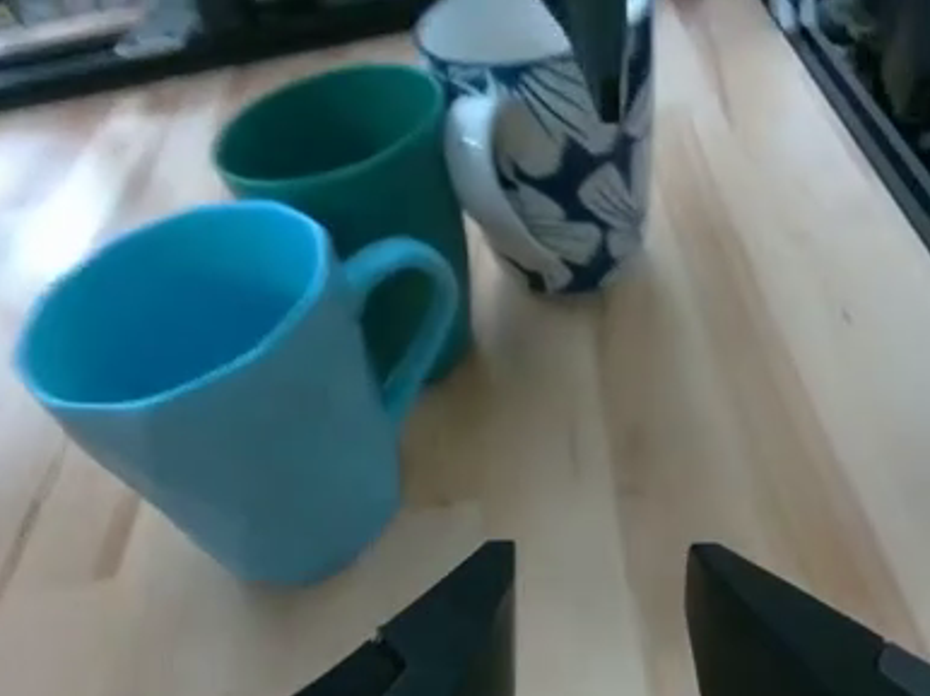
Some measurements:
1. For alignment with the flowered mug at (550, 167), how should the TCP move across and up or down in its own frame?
Left: 0.4 cm / up: 5.1 cm.
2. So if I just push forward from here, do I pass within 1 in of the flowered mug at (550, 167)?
No.
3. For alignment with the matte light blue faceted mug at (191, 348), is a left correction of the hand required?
Yes.
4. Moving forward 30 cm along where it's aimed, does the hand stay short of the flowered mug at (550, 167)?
No.
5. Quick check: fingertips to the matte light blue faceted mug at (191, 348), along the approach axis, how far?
15.4 cm.
